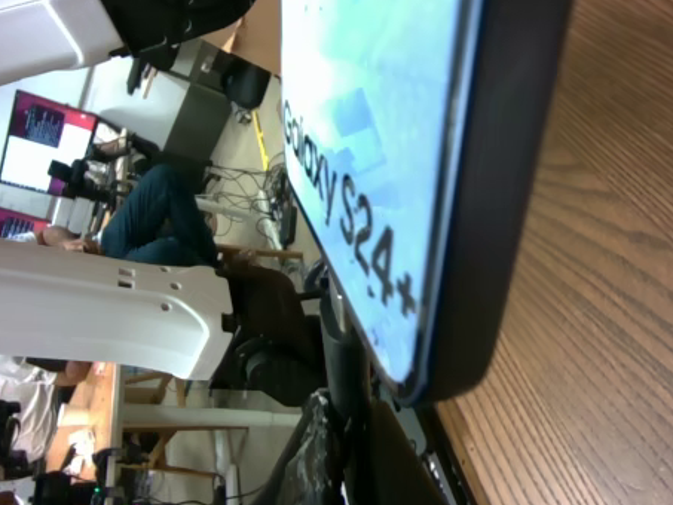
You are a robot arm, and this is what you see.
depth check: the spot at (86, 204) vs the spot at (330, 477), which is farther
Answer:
the spot at (86, 204)
